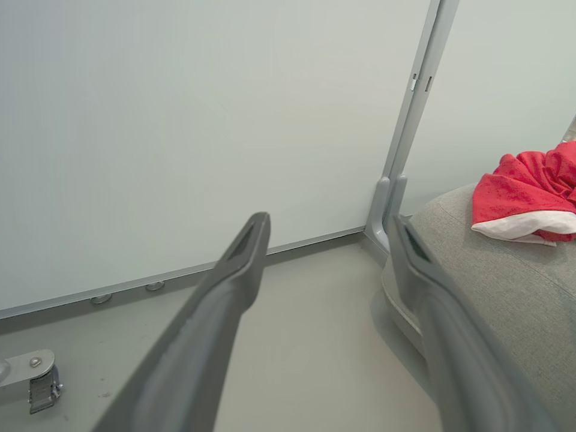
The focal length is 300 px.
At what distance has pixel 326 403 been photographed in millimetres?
512

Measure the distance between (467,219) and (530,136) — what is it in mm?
898

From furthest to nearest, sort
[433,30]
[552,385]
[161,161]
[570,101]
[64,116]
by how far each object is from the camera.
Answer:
[570,101] → [433,30] → [161,161] → [64,116] → [552,385]

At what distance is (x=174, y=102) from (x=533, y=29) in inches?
36.95

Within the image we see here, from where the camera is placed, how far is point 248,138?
0.544 metres

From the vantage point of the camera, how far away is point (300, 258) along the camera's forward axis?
32.11 inches

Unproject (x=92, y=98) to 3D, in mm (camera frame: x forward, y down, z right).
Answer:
(414, -161, -268)

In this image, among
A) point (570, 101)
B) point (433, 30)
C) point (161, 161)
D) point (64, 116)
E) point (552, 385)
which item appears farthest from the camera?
point (570, 101)

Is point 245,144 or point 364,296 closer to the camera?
point 245,144

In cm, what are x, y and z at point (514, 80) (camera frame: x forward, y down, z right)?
(77.5, -40.7, 67.5)

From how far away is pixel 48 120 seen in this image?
1.337 feet

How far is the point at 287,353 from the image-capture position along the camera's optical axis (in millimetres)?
585

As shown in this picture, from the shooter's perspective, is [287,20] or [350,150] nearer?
[287,20]

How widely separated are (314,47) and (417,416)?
683mm

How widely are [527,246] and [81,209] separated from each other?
2.219 ft

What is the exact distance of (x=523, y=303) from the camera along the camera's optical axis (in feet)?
1.148

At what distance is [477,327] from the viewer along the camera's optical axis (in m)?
0.063

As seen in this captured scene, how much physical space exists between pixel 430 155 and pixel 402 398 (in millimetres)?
617

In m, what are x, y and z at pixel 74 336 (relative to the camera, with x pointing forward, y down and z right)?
(0.580, 0.228, -0.401)

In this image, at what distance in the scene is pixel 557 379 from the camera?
316 millimetres

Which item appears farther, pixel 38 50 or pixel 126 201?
pixel 126 201

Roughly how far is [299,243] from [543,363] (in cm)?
53.3

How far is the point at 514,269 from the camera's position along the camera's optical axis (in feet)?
1.203
